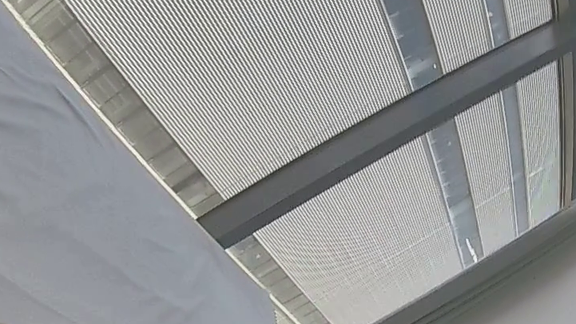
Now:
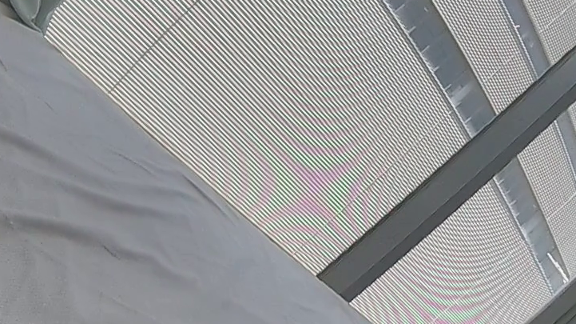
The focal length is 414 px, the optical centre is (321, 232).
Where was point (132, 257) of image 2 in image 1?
out of view
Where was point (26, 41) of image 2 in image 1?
out of view
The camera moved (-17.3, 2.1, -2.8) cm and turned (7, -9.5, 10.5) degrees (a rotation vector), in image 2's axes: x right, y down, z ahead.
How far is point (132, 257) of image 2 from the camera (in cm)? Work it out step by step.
Match in image 1: out of view, so can't triangulate
Estimated depth ~ 56.4 cm
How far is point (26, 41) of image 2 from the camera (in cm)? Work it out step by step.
Match in image 1: out of view, so can't triangulate
Estimated depth ~ 71.9 cm
